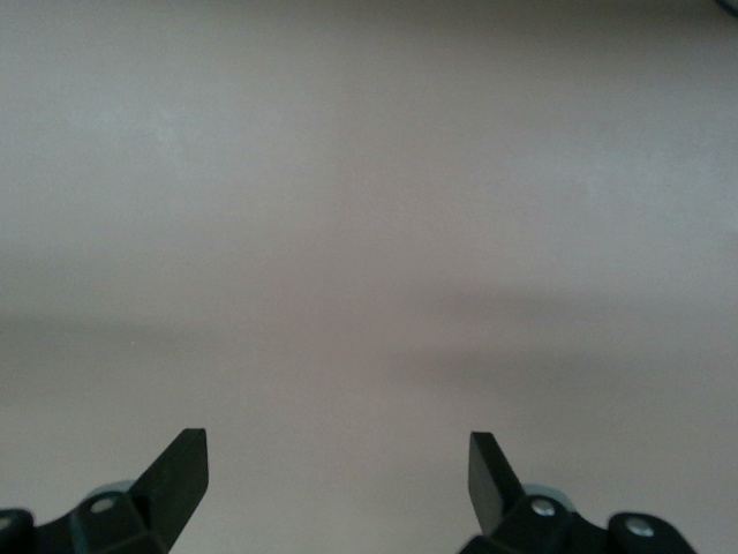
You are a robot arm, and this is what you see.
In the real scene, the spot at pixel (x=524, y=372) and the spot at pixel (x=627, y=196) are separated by 23.6 cm, point to point.
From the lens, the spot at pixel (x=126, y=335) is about 52.5 cm away.
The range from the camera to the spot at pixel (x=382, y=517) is 57.1 cm.
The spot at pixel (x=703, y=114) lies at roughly 49.2 cm from the camera.
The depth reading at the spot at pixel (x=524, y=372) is 54.0 cm.
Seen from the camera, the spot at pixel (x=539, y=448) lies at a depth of 55.8 cm.
